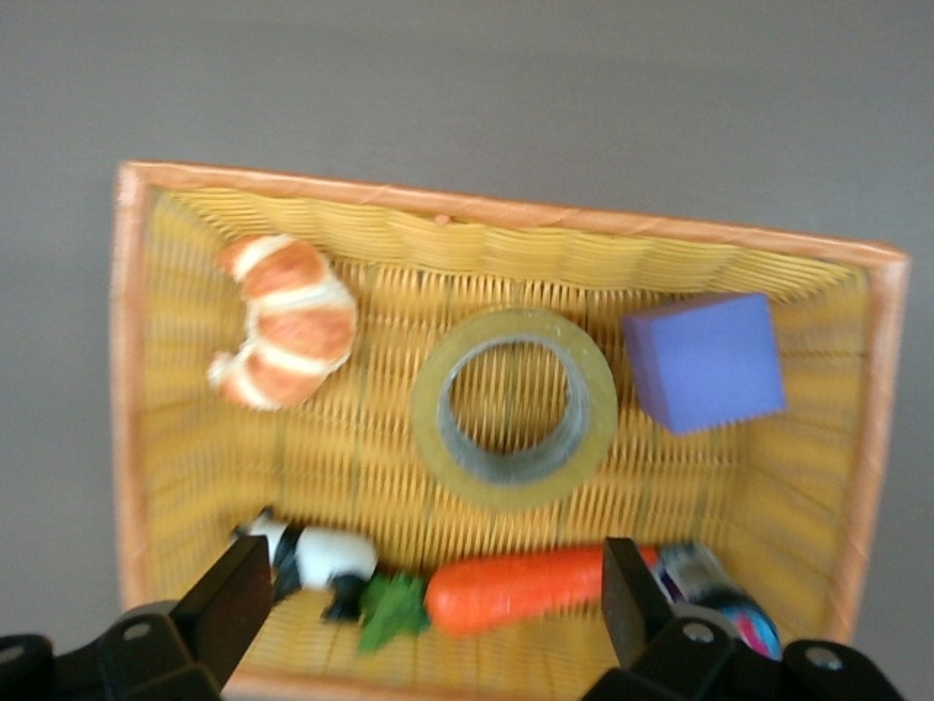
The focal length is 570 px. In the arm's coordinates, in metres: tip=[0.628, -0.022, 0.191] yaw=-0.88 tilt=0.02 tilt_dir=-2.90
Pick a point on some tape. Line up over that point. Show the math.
Tape: at (434, 425)
Going straight down, the gripper lands at: (457, 429)
Offset right in the image ≈ -0.012 m
Offset up in the image ≈ 0.009 m
Image right, in the arm's axes = (cos(yaw), sin(yaw)) = (cos(-0.88), sin(-0.88)) = (0.637, -0.771)
Image up, in the arm's axes = (-sin(yaw), cos(yaw)) = (0.771, 0.637)
Move = offset right * image right + offset up * image up = -0.012 * (0.637, -0.771) + 0.009 * (0.771, 0.637) = (-0.001, 0.015) m
Target = tip + move = (0.628, -0.022) + (-0.001, 0.015) = (0.627, -0.007) m
Length of the move = sqrt((-0.001)^2 + 0.015^2) = 0.015 m
Lined up before moving (within 0.02 m)? 0.015 < 0.02, so yes
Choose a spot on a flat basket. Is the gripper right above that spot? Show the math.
Flat basket: at (511, 213)
Going straight down, the gripper lands at: (457, 429)
Offset right in the image ≈ 0.031 m
Offset up in the image ≈ 0.119 m
Image right, in the arm's axes = (cos(yaw), sin(yaw)) = (cos(-0.88), sin(-0.88)) = (0.637, -0.771)
Image up, in the arm's axes = (-sin(yaw), cos(yaw)) = (0.771, 0.637)
Move = offset right * image right + offset up * image up = 0.031 * (0.637, -0.771) + 0.119 * (0.771, 0.637) = (0.111, 0.052) m
Target = tip + move = (0.628, -0.022) + (0.111, 0.052) = (0.739, 0.030) m
Length of the move = sqrt(0.111^2 + 0.052^2) = 0.123 m
Lined up (within 0.02 m)? 0.123 >= 0.02, so no
